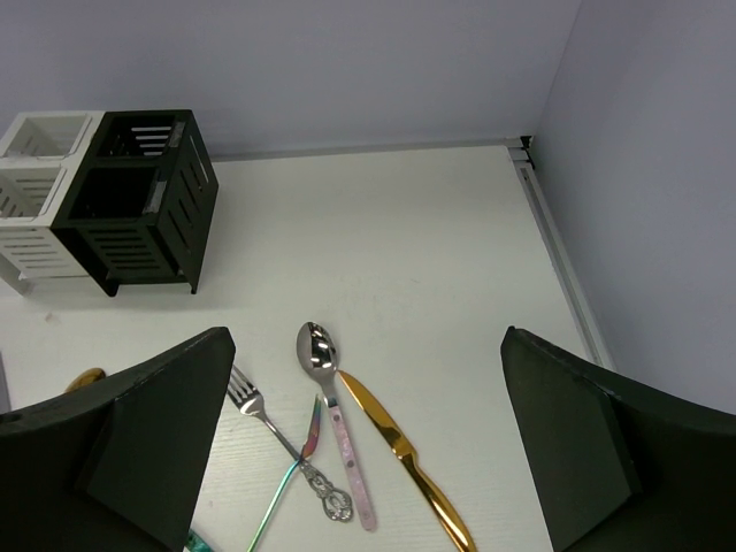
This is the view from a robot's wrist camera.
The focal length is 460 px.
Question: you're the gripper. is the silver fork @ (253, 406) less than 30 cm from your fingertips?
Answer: no

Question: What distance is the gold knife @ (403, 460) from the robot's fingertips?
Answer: About 33.0 cm straight-line.

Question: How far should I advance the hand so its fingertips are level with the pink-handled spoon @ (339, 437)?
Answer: Approximately 8.9 cm.

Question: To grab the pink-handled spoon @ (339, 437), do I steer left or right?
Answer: Left for the pink-handled spoon @ (339, 437).

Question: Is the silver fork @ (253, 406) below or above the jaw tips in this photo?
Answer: The silver fork @ (253, 406) appears below the jaw tips in the photo.

